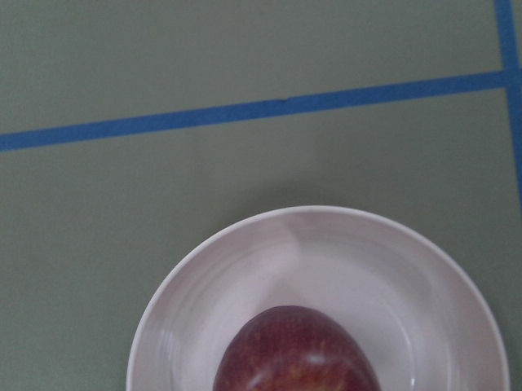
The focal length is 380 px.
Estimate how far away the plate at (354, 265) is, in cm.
19.9
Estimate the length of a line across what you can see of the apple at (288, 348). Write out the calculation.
Physical size: about 6.5 cm
Edges: (227, 348), (360, 348)
Size in the image = 360 - 227 = 133 px
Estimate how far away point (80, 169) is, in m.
0.224
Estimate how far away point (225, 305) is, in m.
0.218
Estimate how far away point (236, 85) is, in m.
0.221
